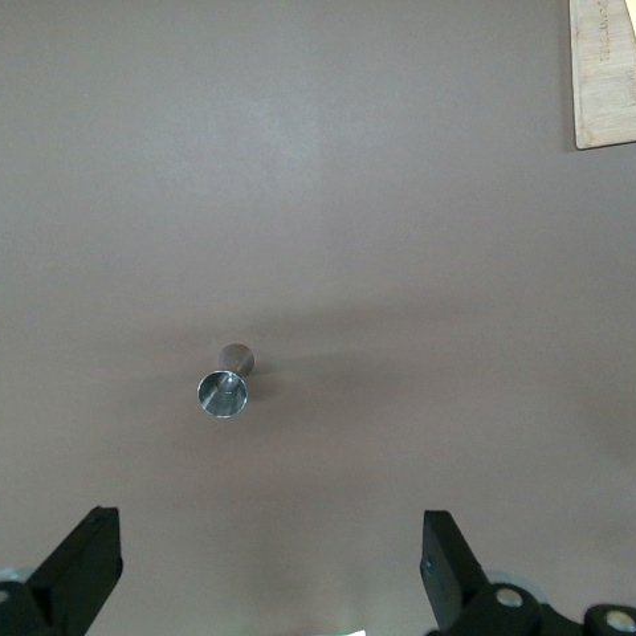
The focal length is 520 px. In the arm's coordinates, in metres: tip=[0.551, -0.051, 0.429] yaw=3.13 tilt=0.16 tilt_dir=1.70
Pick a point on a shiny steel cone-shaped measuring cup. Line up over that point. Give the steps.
Shiny steel cone-shaped measuring cup: at (224, 394)
Spot straight below the gripper: (288, 285)
Error right in the image ≈ -0.065 m
Error up in the image ≈ -0.089 m
Image right, in the arm's axes = (cos(yaw), sin(yaw)) = (cos(3.13), sin(3.13)) = (-1.000, 0.012)
Image up, in the arm's axes = (-sin(yaw), cos(yaw)) = (-0.012, -1.000)
Move = error right · image right + error up · image up = -0.065 · (-1.000, 0.012) + (-0.089) · (-0.012, -1.000) = (0.066, 0.088) m
Goal = tip + move = (0.551, -0.051) + (0.066, 0.088) = (0.617, 0.037) m
Length of the move = √(0.066² + 0.088²) = 0.110 m
Lined up to begin with (within 0.02 m)? 0.110 ≥ 0.02, so no
